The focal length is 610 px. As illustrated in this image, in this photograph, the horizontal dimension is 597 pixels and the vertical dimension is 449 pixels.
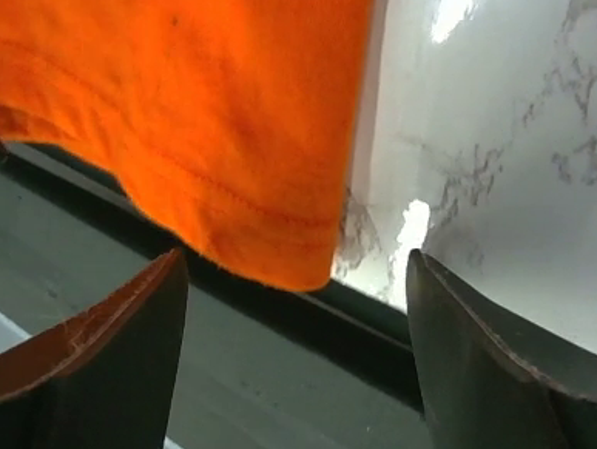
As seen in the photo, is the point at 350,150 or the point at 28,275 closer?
the point at 350,150

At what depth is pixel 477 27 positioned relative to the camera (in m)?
0.111

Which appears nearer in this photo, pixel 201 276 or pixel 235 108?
pixel 235 108

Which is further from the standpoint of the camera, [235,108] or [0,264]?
[0,264]

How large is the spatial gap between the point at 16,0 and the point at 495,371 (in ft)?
0.567

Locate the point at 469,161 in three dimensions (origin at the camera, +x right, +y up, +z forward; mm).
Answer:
(37, 14, 128)

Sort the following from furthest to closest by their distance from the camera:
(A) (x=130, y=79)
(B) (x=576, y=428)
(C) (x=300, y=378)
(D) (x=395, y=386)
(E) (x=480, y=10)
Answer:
(C) (x=300, y=378) → (D) (x=395, y=386) → (A) (x=130, y=79) → (E) (x=480, y=10) → (B) (x=576, y=428)

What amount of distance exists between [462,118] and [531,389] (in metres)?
0.068

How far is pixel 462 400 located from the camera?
100mm

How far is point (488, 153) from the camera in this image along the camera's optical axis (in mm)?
125

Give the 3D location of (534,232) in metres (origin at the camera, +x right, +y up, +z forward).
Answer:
(0.050, -0.002, 0.128)

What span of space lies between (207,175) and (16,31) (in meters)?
0.089

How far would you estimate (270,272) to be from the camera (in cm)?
15.5

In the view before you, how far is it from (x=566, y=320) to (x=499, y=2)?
7.2 cm

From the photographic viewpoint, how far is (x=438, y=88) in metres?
0.123

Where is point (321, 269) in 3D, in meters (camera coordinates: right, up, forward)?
(0.006, -0.011, 0.155)

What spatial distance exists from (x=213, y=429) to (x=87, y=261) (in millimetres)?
91

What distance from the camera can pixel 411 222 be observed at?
147 mm

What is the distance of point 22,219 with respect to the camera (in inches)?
10.96

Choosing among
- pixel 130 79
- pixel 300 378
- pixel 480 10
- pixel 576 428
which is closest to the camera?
pixel 576 428

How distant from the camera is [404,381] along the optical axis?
18.3 centimetres

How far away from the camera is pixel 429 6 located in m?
0.115

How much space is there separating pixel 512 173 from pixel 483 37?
0.095 ft
